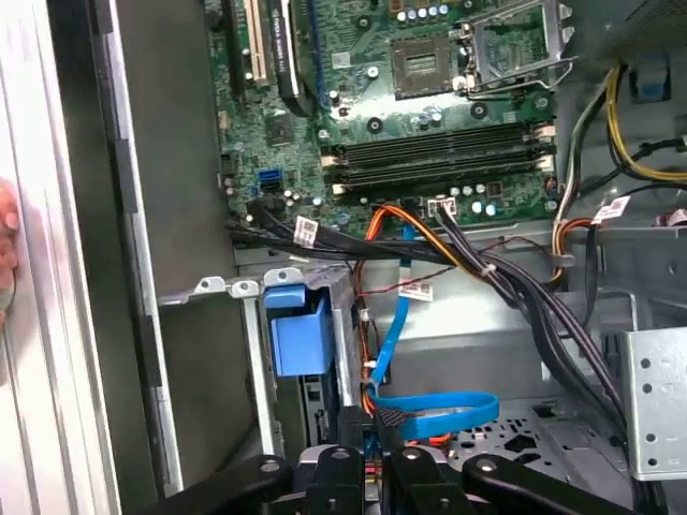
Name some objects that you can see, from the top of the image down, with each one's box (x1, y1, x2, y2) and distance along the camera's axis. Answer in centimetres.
green motherboard: [206, 0, 557, 236], 31.8 cm
black memory slot: [221, 0, 246, 106], 32.0 cm
metal CPU socket: [392, 35, 452, 100], 30.7 cm
yellow cable: [606, 68, 687, 181], 27.2 cm
black memory slot: [339, 123, 532, 167], 30.6 cm
black memory slot: [332, 149, 546, 192], 30.4 cm
blue flat cable: [369, 225, 499, 440], 17.1 cm
blue plastic latch: [263, 284, 306, 309], 18.2 cm
blue plastic latch: [271, 294, 335, 377], 18.7 cm

